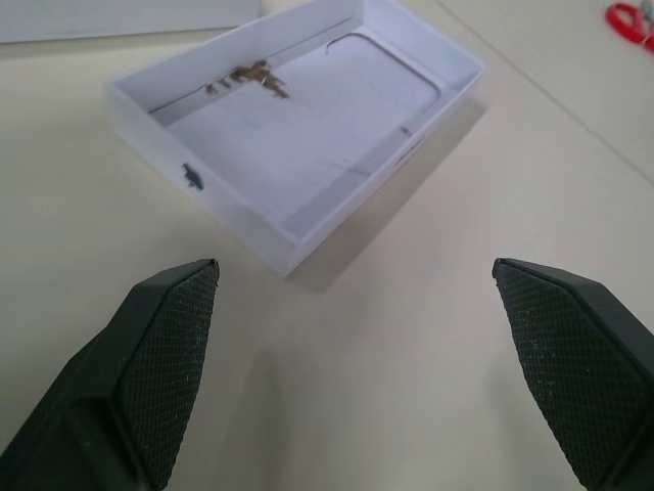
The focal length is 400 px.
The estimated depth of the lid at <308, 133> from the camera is 209 millimeters.
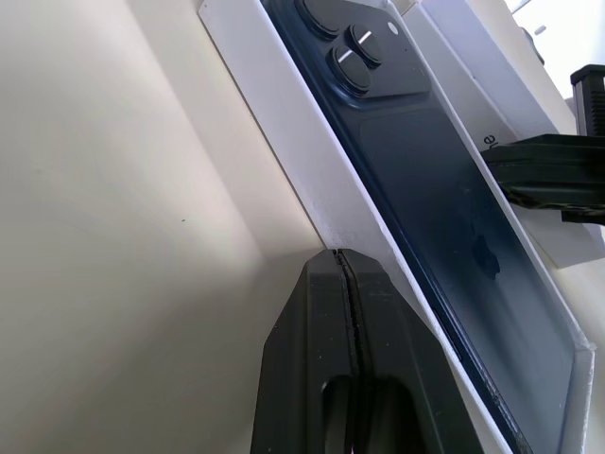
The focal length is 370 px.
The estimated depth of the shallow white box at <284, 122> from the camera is 102 millimeters.
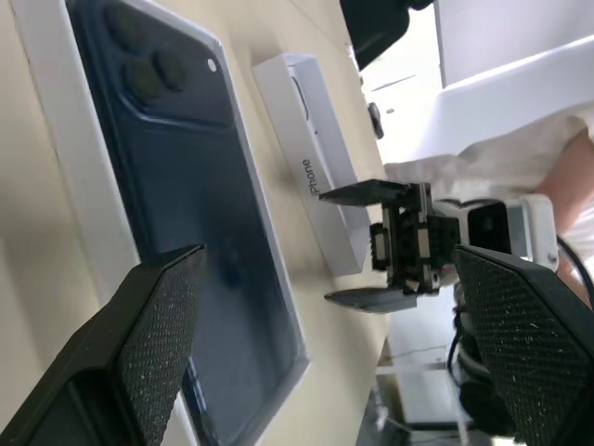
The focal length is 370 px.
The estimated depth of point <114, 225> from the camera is 117 millimeters.
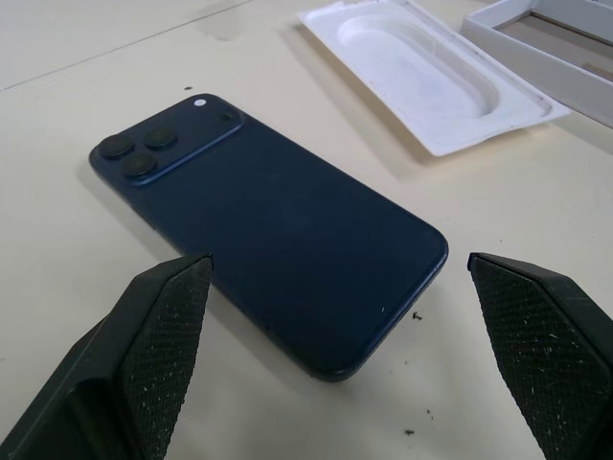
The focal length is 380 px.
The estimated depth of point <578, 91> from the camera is 195 millimeters.
